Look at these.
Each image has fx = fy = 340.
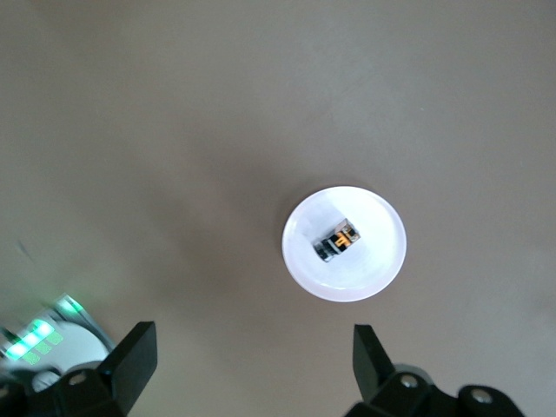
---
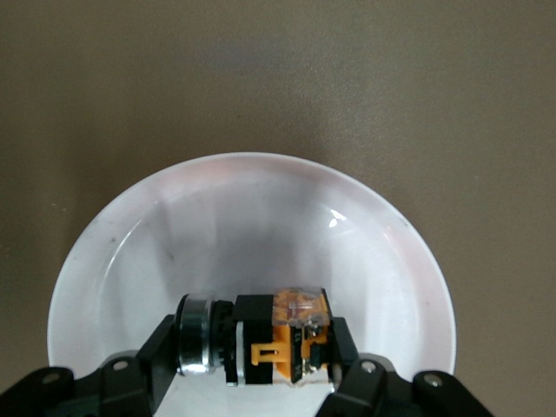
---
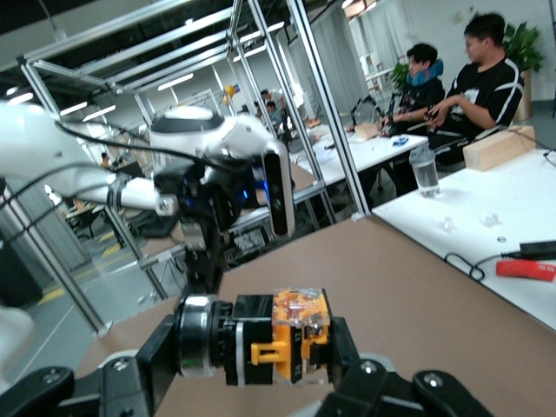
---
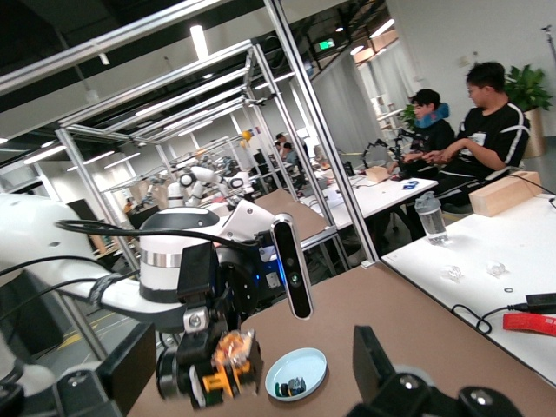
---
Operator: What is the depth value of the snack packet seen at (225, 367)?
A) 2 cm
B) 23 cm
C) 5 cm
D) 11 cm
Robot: B)
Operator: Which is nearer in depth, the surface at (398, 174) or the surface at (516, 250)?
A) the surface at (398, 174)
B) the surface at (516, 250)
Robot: B)
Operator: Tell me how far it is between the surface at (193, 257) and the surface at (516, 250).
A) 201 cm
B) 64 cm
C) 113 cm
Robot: C)
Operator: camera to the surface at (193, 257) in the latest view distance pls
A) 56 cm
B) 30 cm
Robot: B)
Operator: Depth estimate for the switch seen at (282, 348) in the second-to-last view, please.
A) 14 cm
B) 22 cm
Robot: A)
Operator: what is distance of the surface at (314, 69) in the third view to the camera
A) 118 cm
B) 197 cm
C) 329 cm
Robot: A)
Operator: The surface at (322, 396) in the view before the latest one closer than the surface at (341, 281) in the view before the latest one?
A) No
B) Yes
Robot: B)
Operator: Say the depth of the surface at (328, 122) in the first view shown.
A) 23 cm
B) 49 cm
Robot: B)
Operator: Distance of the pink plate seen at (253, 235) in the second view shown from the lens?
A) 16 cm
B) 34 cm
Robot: A)
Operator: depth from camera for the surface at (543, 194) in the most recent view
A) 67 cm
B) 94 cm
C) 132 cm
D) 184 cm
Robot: C)
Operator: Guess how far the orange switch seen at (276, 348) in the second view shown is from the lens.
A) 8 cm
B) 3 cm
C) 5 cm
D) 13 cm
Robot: D)
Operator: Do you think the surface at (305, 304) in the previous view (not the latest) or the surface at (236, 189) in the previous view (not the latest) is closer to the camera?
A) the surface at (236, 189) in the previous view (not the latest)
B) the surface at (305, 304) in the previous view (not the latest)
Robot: B)
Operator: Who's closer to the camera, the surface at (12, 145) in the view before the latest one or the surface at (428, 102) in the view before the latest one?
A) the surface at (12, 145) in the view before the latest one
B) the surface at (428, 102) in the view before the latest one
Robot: A)
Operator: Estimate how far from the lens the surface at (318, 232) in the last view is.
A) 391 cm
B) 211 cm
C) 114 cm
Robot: B)
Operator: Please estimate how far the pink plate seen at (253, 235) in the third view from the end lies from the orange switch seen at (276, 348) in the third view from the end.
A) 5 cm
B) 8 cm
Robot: A)
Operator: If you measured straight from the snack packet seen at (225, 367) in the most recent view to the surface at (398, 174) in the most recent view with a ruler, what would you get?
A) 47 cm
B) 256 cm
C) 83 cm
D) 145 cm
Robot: B)
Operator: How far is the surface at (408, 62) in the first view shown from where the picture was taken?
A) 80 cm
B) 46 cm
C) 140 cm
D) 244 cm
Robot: B)
